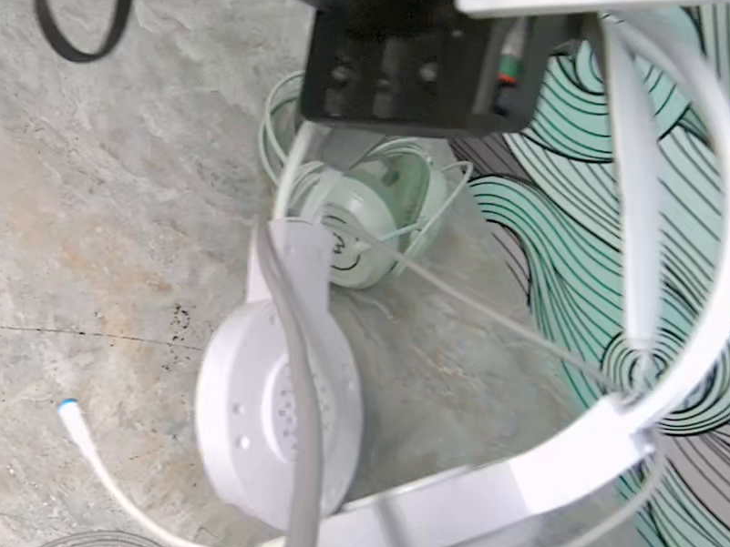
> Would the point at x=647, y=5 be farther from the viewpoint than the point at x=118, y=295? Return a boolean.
false
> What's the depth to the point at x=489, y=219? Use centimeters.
approx. 82.2 centimeters
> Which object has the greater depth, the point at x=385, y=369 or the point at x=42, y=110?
the point at x=385, y=369
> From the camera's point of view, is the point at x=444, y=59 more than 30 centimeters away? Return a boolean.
false
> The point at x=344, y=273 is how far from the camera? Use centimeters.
approx. 58.3 centimeters
